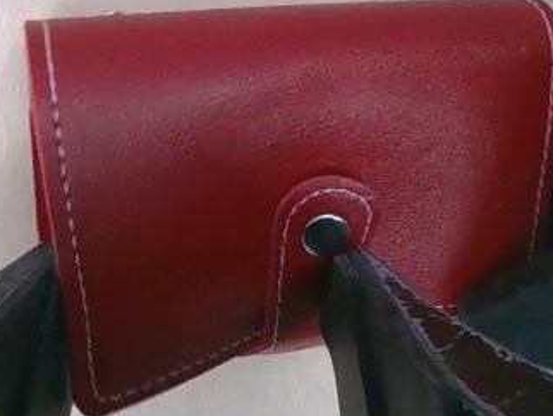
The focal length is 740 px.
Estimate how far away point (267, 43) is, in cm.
13.4
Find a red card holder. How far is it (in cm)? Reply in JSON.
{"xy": [234, 122], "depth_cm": 13.2}
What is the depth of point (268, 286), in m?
0.139
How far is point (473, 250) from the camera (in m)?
0.150
